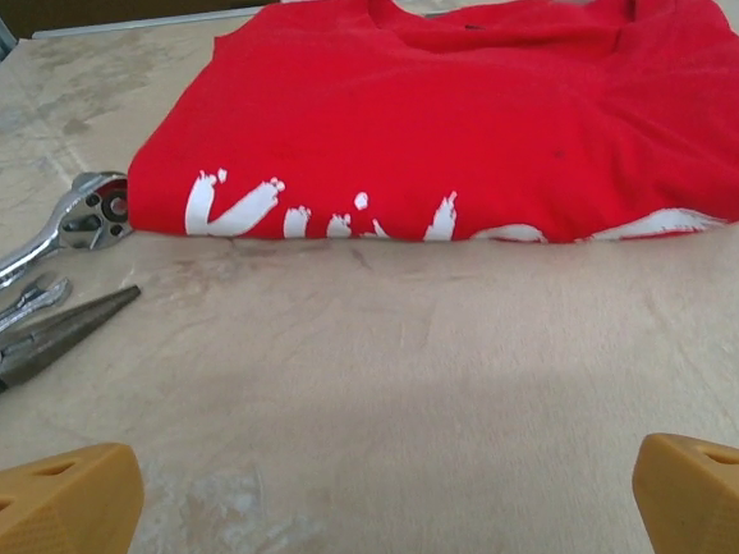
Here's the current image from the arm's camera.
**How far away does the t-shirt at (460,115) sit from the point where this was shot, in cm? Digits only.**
20.3

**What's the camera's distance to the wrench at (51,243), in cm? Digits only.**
20.9

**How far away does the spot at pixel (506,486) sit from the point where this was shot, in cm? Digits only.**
14.5

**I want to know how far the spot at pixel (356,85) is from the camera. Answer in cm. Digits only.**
21.7

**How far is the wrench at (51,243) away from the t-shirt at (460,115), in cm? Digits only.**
17.8

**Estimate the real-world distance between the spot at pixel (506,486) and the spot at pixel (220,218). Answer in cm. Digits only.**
14.5

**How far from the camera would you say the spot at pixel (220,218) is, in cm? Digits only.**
20.4

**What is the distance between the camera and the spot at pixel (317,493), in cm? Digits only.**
15.0

